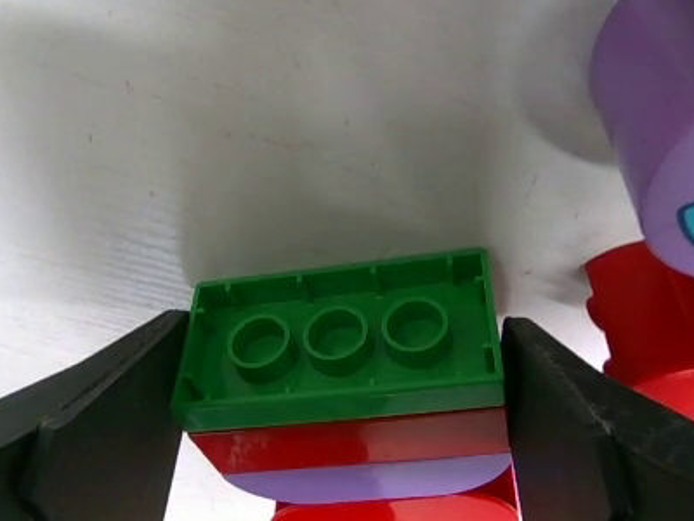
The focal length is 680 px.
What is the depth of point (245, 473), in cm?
14.6
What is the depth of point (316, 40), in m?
0.105
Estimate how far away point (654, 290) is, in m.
0.132
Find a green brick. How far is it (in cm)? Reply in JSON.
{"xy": [380, 337], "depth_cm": 13.3}
